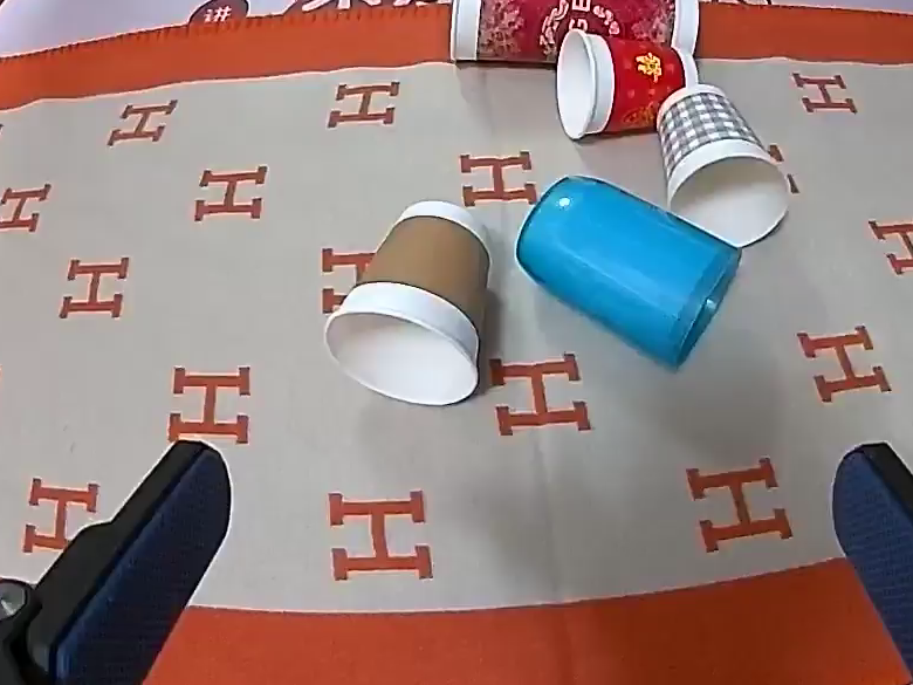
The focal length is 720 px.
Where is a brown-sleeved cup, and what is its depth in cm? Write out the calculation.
Position in the image: (432, 262)
Edge pixels: (397, 399), (416, 203)
Size in pixels = sqrt((416 - 397)^2 + (399 - 203)^2) = 197 px
Physical size ≈ 10.4 cm
Depth = focal length * physical size / size in pixels = 720 * 10.4 / 197 = 38.0 cm
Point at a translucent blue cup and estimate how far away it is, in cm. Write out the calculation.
Position in the image: (608, 252)
Edge pixels: (592, 317), (653, 205)
Size in pixels = sqrt((653 - 592)^2 + (317 - 205)^2) = 128 px
Physical size ≈ 6.7 cm
Depth = focal length * physical size / size in pixels = 720 * 6.7 / 128 = 37.7 cm
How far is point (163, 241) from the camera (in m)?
0.425
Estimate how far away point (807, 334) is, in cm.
39.8
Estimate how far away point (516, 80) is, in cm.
52.7
